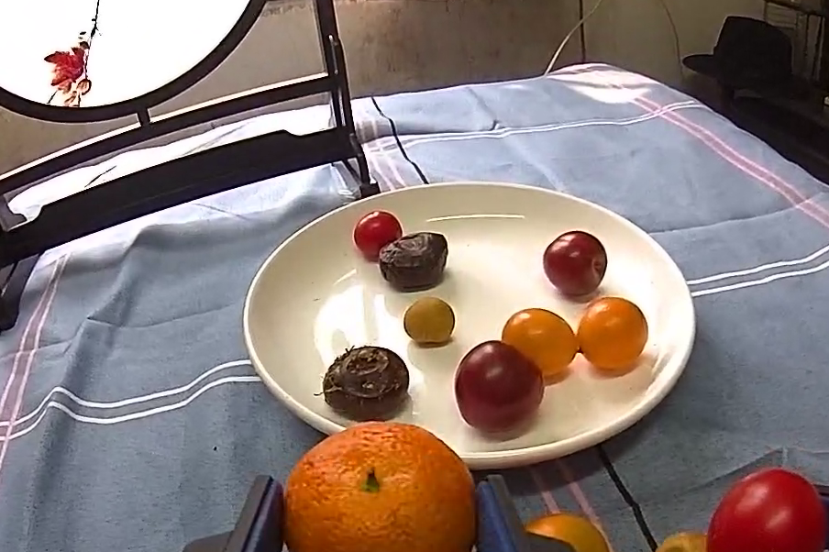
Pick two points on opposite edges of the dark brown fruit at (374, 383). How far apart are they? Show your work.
True size ≈ 4.1 cm
Edge pixels: (324, 383), (408, 383)
Size in pixels = 408 - 324 = 84 px
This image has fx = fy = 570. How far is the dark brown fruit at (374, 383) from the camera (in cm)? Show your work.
Distance = focal length * true size / size in pixels = 570 * 4.1 / 84 = 27.8 cm
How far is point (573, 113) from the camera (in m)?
0.593
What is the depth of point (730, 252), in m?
0.361
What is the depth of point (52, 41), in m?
0.350
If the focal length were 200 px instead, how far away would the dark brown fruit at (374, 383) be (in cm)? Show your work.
Distance = focal length * true size / size in pixels = 200 * 4.1 / 84 = 9.8 cm
